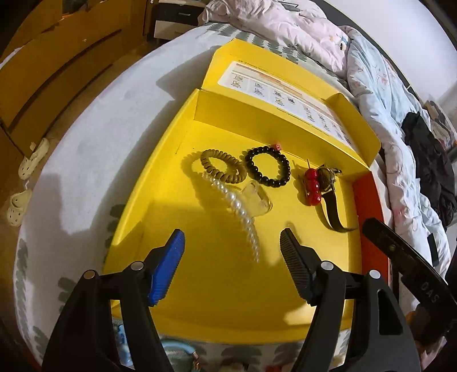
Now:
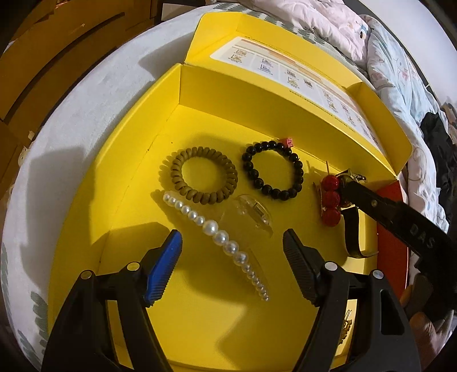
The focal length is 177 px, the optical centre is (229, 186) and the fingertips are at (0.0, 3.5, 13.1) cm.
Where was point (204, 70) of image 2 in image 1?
[215, 94]
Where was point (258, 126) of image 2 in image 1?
[254, 135]
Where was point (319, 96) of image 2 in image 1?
[299, 110]
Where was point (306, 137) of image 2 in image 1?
[291, 143]
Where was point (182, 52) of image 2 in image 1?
[192, 76]
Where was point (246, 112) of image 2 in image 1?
[244, 125]
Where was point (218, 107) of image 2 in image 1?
[223, 121]
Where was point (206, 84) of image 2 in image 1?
[216, 105]
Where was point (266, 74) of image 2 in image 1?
[259, 96]
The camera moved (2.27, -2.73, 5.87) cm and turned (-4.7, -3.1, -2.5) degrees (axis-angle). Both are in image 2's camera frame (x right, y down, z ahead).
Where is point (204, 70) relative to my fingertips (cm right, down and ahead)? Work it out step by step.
In image 1: (215, 94)
Lens distortion: too large to triangulate
Estimated depth ~ 13.9 cm
Right of the camera ~ -2.4 cm
Down from the camera ~ -10.8 cm
From the fingertips = (right, down, depth) - fingertips = (-2.4, -10.8, 13.9) - (0.0, 3.5, 13.1) = (-2.4, -14.3, 0.8) cm
Between the fingers? no
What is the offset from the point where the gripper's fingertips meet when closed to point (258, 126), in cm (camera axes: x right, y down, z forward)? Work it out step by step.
In image 1: (254, 135)
Lens distortion: small
Without the rotation = (254, 135) rotated by (4.7, 3.1, 2.5) degrees = (267, 120)
Shift in x = 267 - 258 = 9 px, too small to triangulate
Estimated depth ~ 18.4 cm
Right of the camera ~ 3.2 cm
Down from the camera ~ -6.6 cm
From the fingertips = (right, down, depth) - fingertips = (3.2, -6.6, 18.4) - (0.0, 3.5, 13.1) = (3.2, -10.1, 5.3) cm
Between the fingers? no
